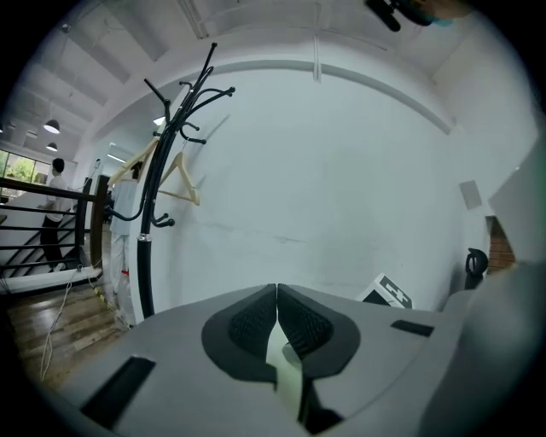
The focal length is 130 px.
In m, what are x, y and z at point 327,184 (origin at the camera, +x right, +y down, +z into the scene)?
(0.214, -0.142, 0.499)

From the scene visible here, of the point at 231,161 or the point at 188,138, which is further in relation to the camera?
the point at 231,161

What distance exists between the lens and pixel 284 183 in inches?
20.15

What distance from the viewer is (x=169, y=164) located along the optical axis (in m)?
0.57

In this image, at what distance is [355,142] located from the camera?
0.50 meters

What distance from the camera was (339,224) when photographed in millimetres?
484

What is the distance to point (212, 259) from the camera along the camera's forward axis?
51.0 centimetres

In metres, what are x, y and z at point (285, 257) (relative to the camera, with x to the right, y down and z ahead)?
(0.040, 0.149, 0.490)

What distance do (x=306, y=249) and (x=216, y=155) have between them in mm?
586

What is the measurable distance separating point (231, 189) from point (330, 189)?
1.355 ft

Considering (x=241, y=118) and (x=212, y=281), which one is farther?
(x=241, y=118)

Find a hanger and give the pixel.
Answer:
(188, 183)

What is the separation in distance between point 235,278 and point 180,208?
1.379 feet

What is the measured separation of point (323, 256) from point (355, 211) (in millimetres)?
228

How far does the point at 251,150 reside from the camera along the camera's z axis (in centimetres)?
53.5

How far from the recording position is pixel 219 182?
1.752 ft

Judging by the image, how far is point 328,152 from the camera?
50.9cm

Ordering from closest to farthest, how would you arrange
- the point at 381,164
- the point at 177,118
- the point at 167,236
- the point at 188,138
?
the point at 177,118 → the point at 188,138 → the point at 381,164 → the point at 167,236
